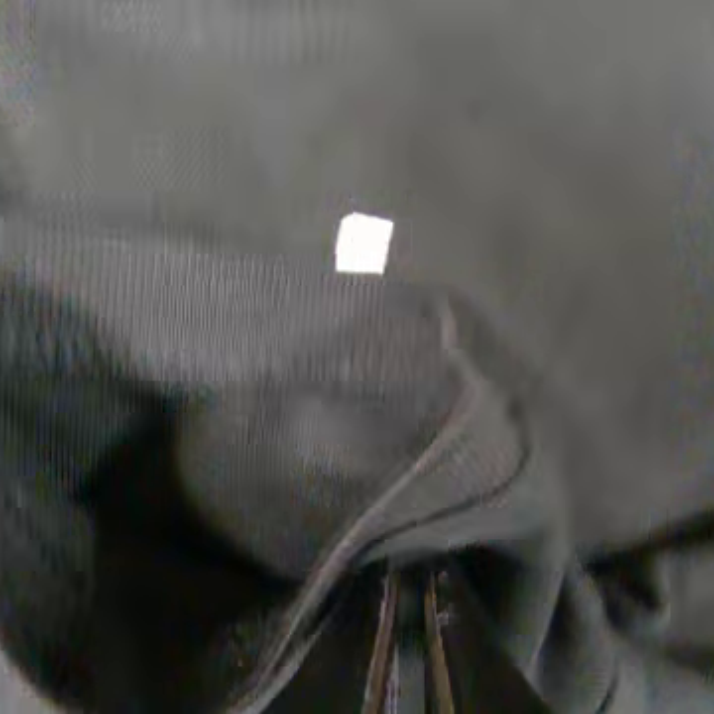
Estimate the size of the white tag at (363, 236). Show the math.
Real span ≈ 1.0 cm
Edge pixels: (358, 272), (366, 215)
Apparent span = √((366 − 358)² + (272 − 215)²) = 58 px
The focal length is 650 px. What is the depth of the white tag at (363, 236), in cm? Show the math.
Depth = focal length × real span ÷ apparent span = 650 × 1.0 ÷ 58 = 11.2 cm
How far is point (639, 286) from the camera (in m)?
0.13
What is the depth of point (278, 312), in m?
0.11
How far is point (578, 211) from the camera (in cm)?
12.4
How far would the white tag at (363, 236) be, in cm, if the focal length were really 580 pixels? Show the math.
Depth = focal length × real span ÷ apparent span = 580 × 1.0 ÷ 58 = 10.0 cm
